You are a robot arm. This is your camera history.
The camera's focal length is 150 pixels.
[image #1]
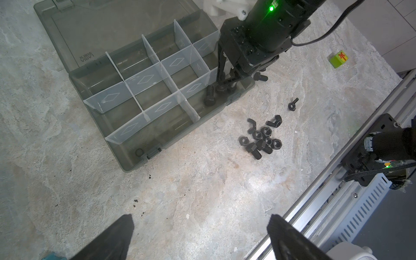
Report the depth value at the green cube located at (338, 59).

I'd estimate 38.4 cm.

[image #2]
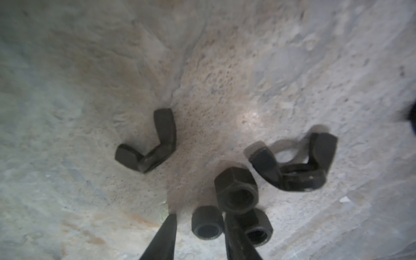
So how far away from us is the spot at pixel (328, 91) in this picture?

About 6.2 cm from the camera.

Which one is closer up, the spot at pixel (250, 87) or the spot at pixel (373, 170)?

Closer: the spot at pixel (250, 87)

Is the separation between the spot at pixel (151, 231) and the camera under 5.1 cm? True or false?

False

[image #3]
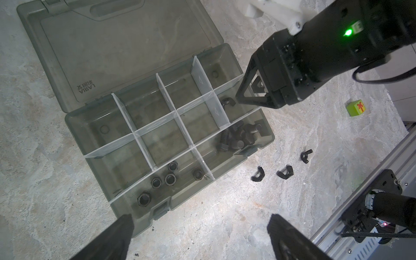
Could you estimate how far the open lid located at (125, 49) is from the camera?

Depth: 27.9 cm.

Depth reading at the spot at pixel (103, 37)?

27.2 cm, roughly.

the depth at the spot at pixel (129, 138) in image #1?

About 29.1 cm.

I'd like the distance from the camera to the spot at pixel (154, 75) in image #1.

29.2 cm or so.

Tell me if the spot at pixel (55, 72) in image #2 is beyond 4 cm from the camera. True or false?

True

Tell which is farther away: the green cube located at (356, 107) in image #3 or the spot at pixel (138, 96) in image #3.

Looks like the green cube located at (356, 107) in image #3.

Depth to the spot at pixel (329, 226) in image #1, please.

Its depth is about 30.9 cm.

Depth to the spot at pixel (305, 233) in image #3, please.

Close to 32.9 cm.

